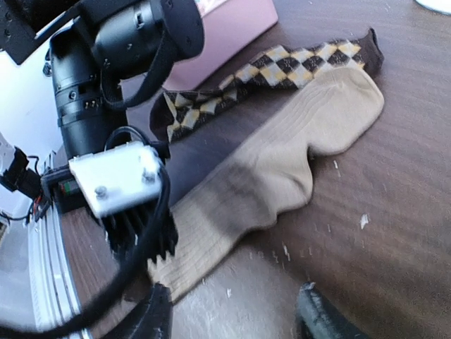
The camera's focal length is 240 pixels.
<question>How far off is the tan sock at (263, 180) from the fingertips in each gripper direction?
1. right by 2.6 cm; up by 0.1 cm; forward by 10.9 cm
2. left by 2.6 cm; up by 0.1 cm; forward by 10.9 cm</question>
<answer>1</answer>
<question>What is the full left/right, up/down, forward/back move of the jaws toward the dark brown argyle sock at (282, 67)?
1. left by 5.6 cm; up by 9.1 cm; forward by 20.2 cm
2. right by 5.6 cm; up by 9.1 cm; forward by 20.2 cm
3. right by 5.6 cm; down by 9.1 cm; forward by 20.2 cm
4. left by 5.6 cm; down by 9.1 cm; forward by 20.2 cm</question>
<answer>2</answer>
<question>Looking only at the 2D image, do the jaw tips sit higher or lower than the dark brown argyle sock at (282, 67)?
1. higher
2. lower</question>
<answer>2</answer>
